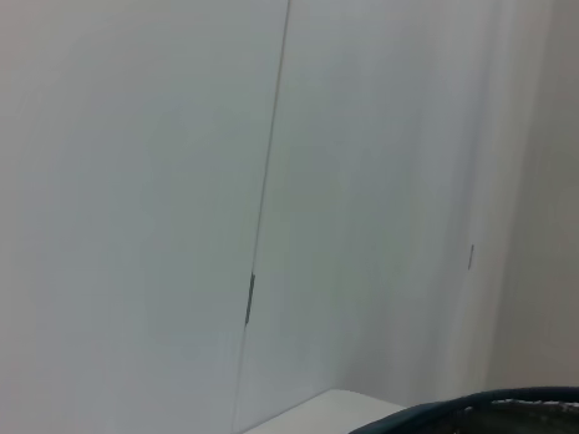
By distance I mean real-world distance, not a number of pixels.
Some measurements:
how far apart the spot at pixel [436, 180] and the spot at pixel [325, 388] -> ~37.0 centimetres
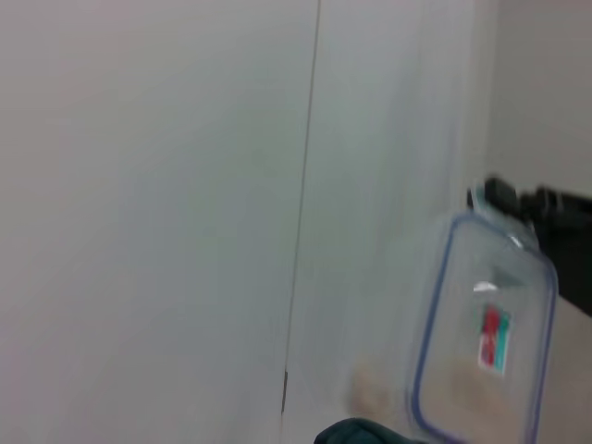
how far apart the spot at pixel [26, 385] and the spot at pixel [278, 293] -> ~28.8 centimetres
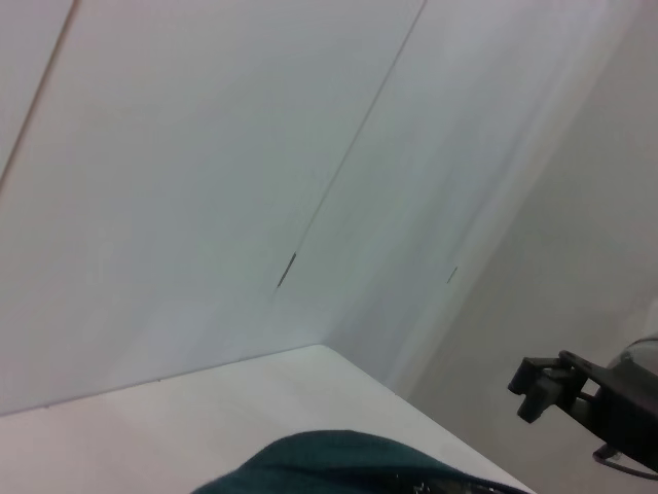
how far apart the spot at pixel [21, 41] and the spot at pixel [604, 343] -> ~161.3 centimetres
